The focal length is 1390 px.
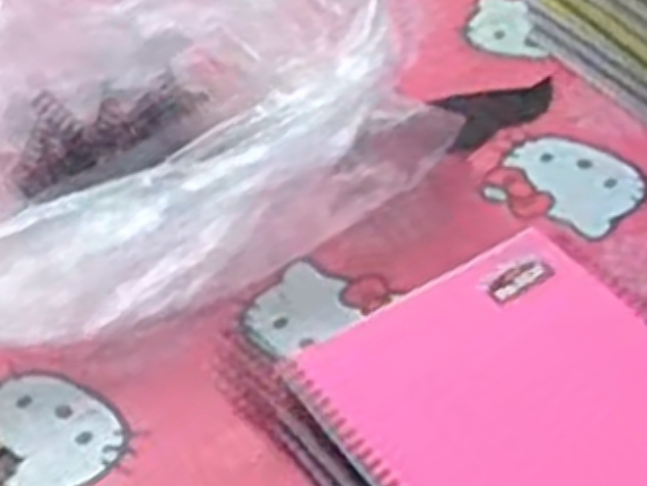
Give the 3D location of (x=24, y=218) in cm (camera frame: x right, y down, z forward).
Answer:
(-13.8, -1.1, 63.8)

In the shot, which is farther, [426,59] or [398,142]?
[426,59]

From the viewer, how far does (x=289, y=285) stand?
0.739 metres

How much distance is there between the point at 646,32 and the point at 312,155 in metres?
0.235

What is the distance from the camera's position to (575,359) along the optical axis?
0.642 metres

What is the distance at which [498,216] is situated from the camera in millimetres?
774

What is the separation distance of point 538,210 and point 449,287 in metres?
0.122

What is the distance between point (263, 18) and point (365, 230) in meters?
0.129

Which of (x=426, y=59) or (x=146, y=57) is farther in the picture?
(x=426, y=59)

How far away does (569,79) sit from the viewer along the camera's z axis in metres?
0.861

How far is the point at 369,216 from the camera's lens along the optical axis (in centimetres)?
77.3

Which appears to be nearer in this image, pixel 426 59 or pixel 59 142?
pixel 59 142

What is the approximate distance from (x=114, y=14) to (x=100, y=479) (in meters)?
0.269

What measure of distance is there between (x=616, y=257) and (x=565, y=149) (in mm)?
95

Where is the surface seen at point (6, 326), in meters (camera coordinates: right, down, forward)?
(-0.152, 0.040, 0.666)

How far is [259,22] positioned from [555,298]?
23.0 cm

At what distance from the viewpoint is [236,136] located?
2.249ft

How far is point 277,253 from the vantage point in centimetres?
74.5

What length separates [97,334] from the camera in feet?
2.317

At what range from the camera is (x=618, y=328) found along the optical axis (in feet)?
2.108

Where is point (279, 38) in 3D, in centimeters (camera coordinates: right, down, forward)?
(-2.4, -11.3, 76.5)
